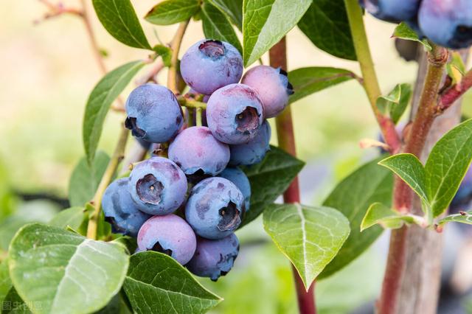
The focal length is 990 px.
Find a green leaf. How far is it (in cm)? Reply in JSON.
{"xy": [357, 208], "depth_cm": 32.5}
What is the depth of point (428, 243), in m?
0.319
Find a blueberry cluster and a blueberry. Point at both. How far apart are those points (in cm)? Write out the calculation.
Blueberry cluster: at (197, 159), depth ≈ 23.7 cm
Blueberry: at (211, 65), depth ≈ 24.1 cm
Difference across the image ≈ 2.3 cm
Depth difference = 24.1 - 23.7 = 0.4 cm
Distance = sqrt(difference across the image^2 + depth difference^2) = sqrt(2.3^2 + 0.4^2) = 2.3 cm
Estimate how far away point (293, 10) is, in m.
0.236
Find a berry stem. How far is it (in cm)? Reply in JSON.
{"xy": [106, 182], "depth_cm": 26.6}
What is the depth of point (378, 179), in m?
0.323
